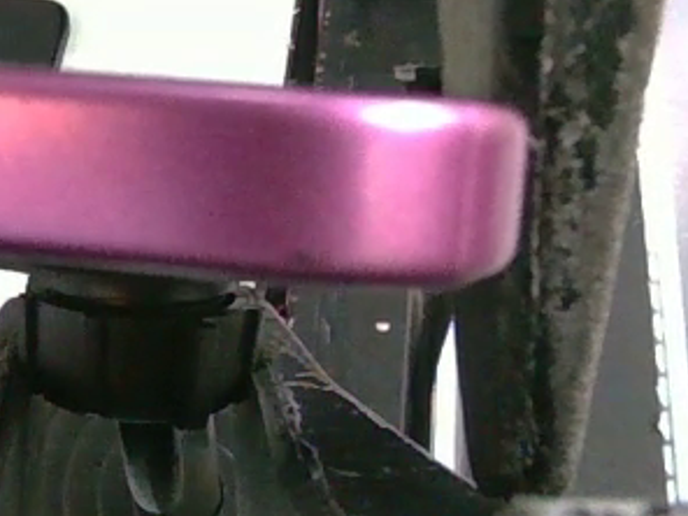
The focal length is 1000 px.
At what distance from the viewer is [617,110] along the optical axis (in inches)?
2.31

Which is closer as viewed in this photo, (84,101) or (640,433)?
(84,101)

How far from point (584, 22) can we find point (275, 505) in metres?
0.052

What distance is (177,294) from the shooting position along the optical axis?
110 mm

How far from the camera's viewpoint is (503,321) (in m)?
0.064

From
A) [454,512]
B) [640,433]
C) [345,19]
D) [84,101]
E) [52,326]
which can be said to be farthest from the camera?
[345,19]

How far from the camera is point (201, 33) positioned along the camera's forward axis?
0.397 m

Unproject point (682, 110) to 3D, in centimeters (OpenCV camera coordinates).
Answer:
(12.3, -5.6, 39.4)

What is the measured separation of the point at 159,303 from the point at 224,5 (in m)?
0.317

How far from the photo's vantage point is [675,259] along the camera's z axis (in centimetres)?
36.3

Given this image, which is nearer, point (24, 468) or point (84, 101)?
point (84, 101)

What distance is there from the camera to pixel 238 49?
395 mm

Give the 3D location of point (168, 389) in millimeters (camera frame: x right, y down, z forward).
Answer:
(-20, 14, 110)

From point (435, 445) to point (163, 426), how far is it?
0.713 ft

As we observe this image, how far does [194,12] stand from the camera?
0.402m

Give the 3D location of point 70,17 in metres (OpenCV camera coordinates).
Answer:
(-0.113, -0.099, 0.396)

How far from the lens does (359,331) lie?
0.340m

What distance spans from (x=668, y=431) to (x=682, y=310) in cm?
4.4

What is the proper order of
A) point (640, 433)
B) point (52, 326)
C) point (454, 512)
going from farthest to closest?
1. point (640, 433)
2. point (52, 326)
3. point (454, 512)

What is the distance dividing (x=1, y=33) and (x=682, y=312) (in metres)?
0.273

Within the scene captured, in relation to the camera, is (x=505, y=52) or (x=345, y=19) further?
(x=345, y=19)

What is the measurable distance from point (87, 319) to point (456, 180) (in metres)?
0.071

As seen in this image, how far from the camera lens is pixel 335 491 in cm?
8.1
